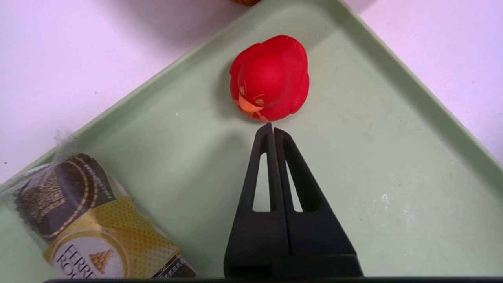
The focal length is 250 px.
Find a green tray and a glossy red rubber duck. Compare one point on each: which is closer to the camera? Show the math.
Green tray: at (409, 177), depth ≈ 15.2 cm
Glossy red rubber duck: at (269, 77), depth ≈ 12.1 cm
Depths: 12.1 < 15.2
Answer: glossy red rubber duck
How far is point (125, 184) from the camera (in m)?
0.148
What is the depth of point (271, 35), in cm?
16.7
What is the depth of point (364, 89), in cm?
16.2
